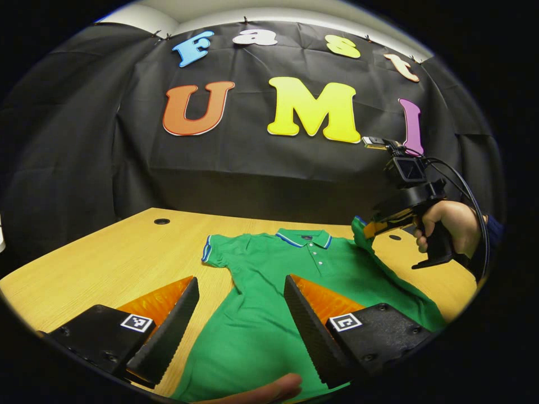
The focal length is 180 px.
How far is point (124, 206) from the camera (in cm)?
69.0
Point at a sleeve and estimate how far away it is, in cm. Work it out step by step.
Location: (223, 247)
Edges: (202, 251), (246, 250)
Apparent span = √((246 - 202)² + (251 - 250)²) = 44 px
True span ≈ 9.5 cm
Depth = focal length × true span / apparent span = 180 × 9.5 / 44 = 38.9 cm
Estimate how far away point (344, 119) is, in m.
0.497
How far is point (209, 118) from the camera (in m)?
0.583
